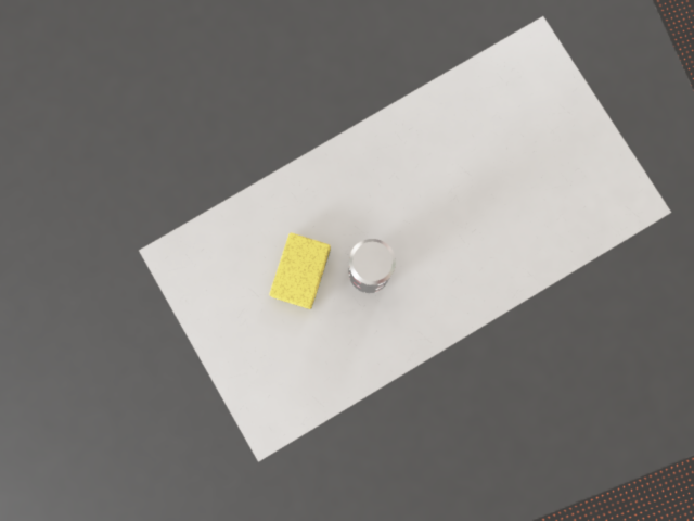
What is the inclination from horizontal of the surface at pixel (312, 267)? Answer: 0 degrees
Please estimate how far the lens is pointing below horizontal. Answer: 83 degrees
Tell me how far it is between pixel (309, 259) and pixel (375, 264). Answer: 0.13 metres
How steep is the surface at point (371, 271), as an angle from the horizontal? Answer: 0 degrees
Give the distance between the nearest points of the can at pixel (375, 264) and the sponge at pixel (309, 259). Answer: 0.03 metres
